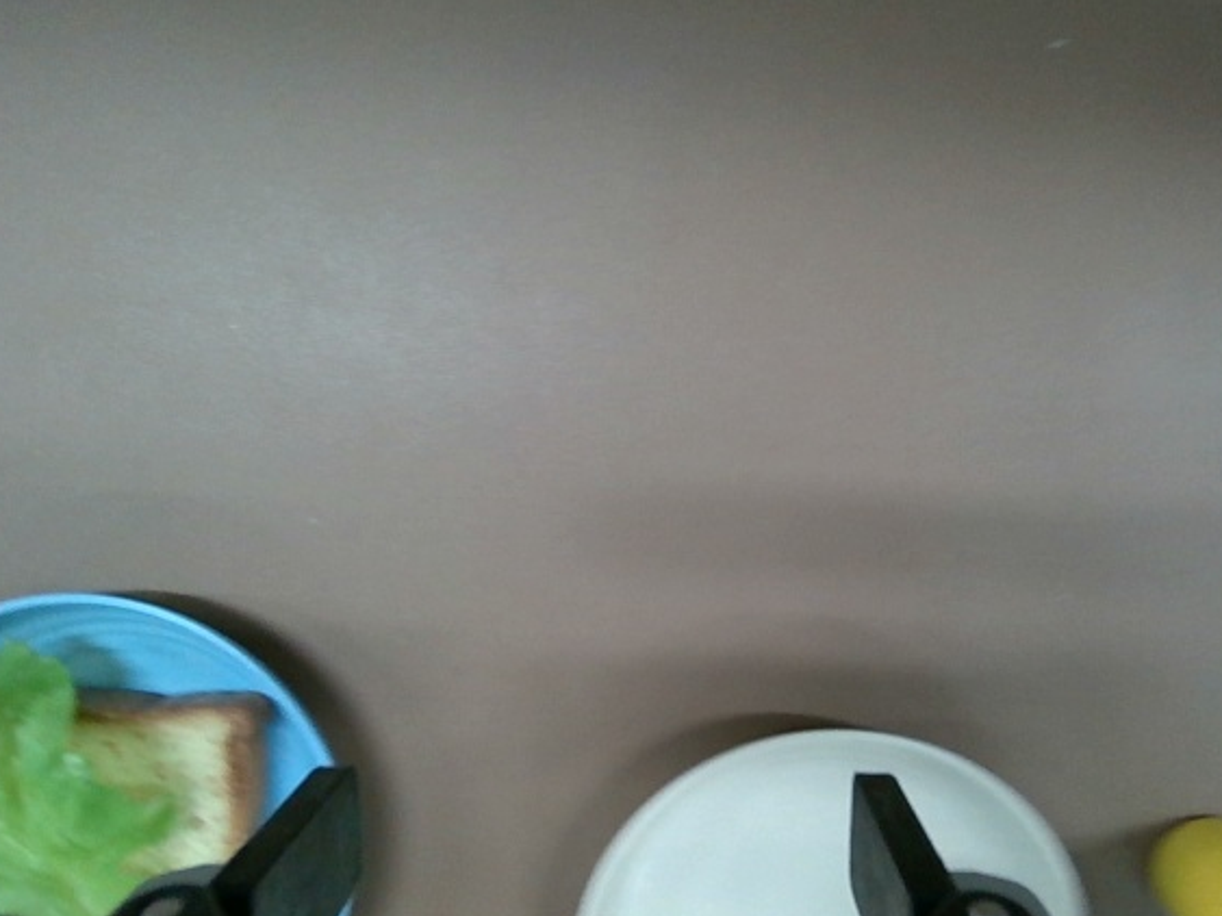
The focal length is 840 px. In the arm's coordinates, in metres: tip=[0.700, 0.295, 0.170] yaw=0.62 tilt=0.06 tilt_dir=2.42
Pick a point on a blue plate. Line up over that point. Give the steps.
Blue plate: at (296, 715)
Going straight down, the gripper lands at: (644, 610)
Error right in the picture ≈ -0.130 m
Error up in the picture ≈ -0.032 m
Picture right, in the arm's axes = (cos(yaw), sin(yaw)) = (cos(0.62), sin(0.62)) = (0.814, 0.581)
Picture up, in the arm's axes = (-sin(yaw), cos(yaw)) = (-0.581, 0.814)
Move = error right × picture right + error up × picture up = -0.130 × (0.814, 0.581) + (-0.032) × (-0.581, 0.814) = (-0.087, -0.102) m
Goal = tip + move = (0.700, 0.295) + (-0.087, -0.102) = (0.613, 0.193) m
Length of the move = √((-0.087)² + (-0.102)²) = 0.134 m
Lined up already (within 0.02 m)? 0.134 ≥ 0.02, so no
